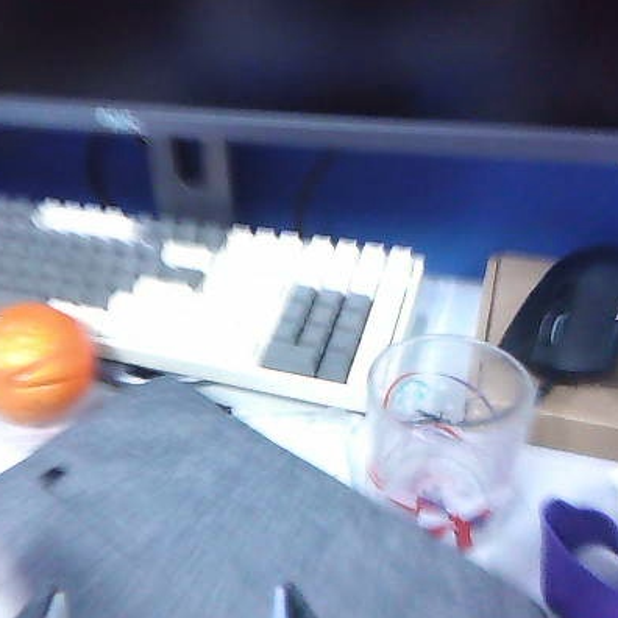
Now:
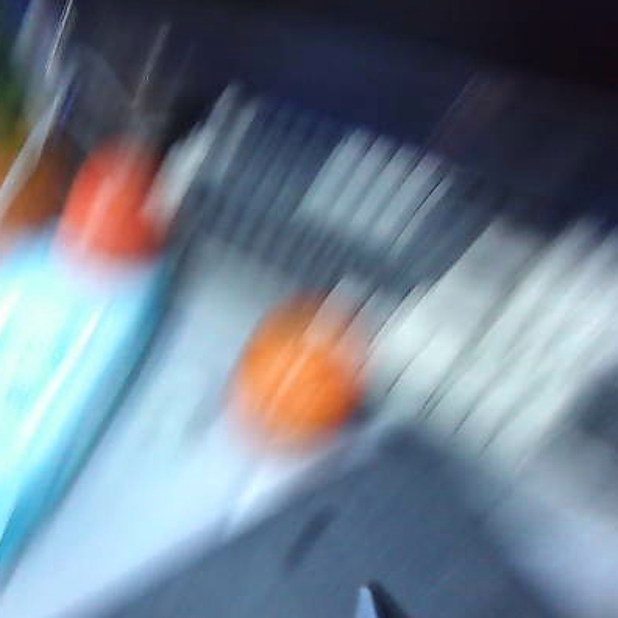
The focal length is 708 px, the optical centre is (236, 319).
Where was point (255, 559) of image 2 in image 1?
[0, 510]
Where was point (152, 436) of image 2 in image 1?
out of view
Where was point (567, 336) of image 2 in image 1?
[262, 282]
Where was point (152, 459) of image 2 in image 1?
out of view
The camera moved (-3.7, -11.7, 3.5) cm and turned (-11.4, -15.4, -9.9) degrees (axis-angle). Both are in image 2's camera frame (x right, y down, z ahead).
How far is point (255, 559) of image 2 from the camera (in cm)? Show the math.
Same point in image 1: (0, 510)
Lens distortion: small
With the camera's turn undone = (0, 510) rotated by (11.4, 15.4, 9.9) degrees = (187, 335)
Disparity in y = 335 − 559 = -224 px
Pixels from centre = 335 − 319 = 16 px
Depth = (focal length × move down − pixels from centre × move ahead) ÷ disparity = (708 × (-11.7) − 16 × 3.5) ÷ (-224) = (-8283.6 − 56) ÷ (-224) = -8339.6 ÷ (-224) = 37.2 cm
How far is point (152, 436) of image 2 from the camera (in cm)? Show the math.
Same point in image 1: out of view, so can't triangulate
Estimated depth ≈ 46.4 cm
